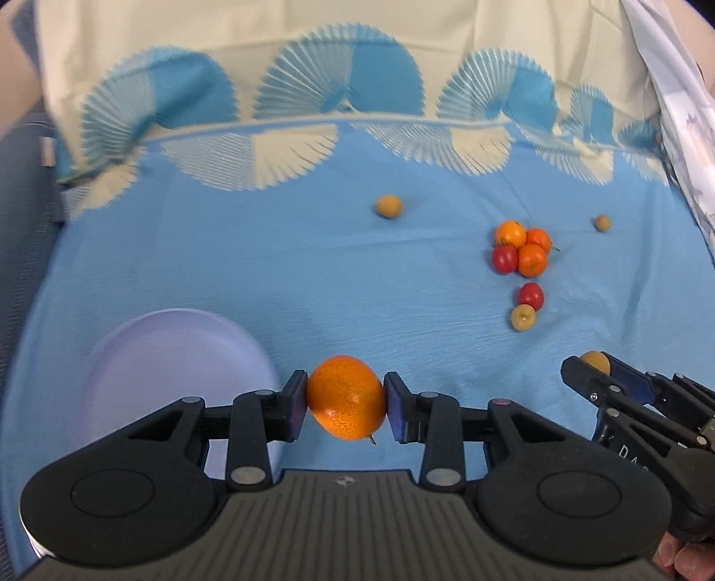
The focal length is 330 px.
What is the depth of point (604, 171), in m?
0.474
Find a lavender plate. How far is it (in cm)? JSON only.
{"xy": [178, 357], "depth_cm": 25.8}
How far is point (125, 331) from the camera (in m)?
0.251
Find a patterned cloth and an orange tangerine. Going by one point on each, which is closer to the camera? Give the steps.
Patterned cloth: pixel (599, 115), depth ≈ 52.4 cm
Orange tangerine: pixel (346, 397), depth ≈ 12.3 cm
Depths: 12.3 < 52.4
Answer: orange tangerine
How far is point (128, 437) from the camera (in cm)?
6.7
